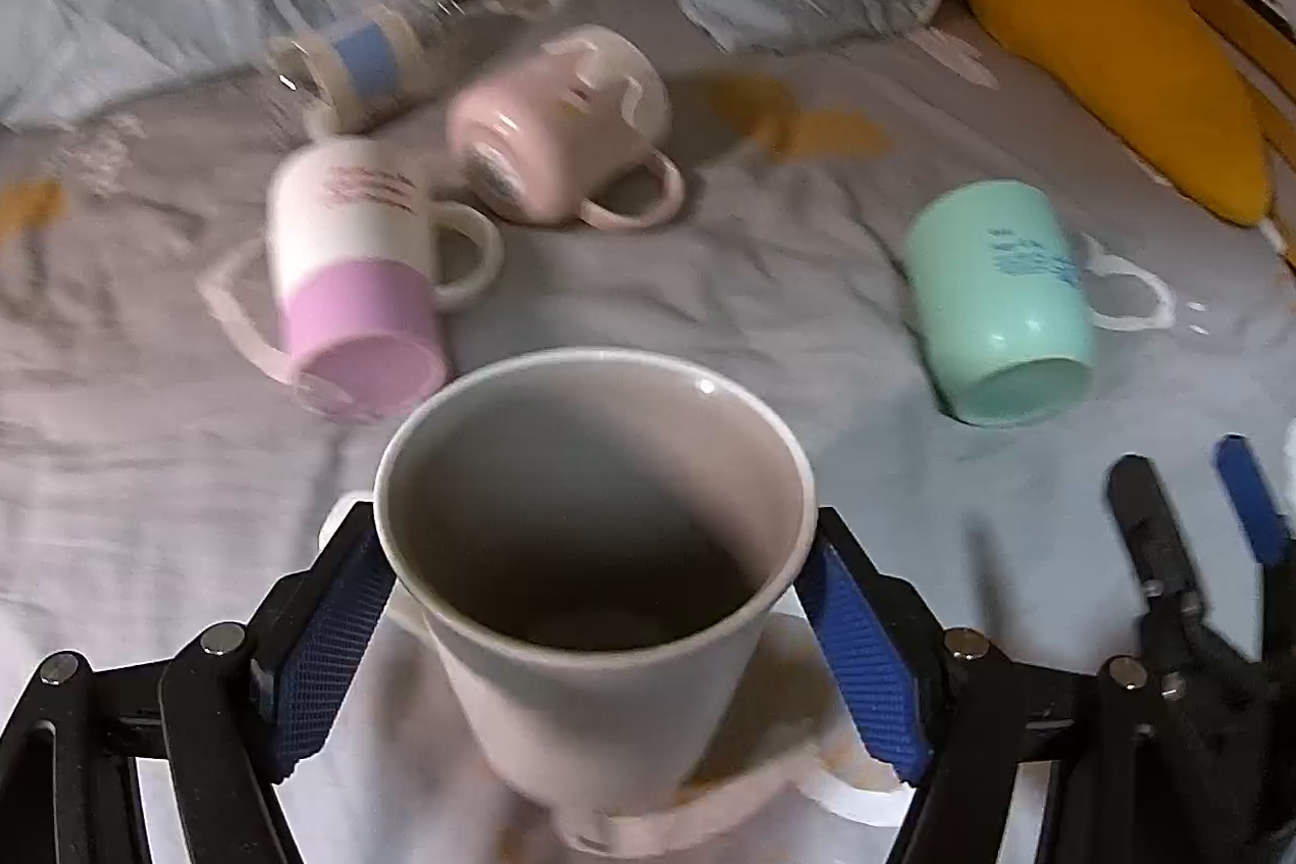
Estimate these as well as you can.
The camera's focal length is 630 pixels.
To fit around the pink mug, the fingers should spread 11.0 centimeters.
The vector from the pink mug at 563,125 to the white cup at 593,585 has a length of 20.2 centimeters.
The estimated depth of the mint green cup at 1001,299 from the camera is 21.8 centimeters.
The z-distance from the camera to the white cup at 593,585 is 16.2 centimeters.
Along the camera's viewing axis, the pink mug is 27.6 centimeters out.
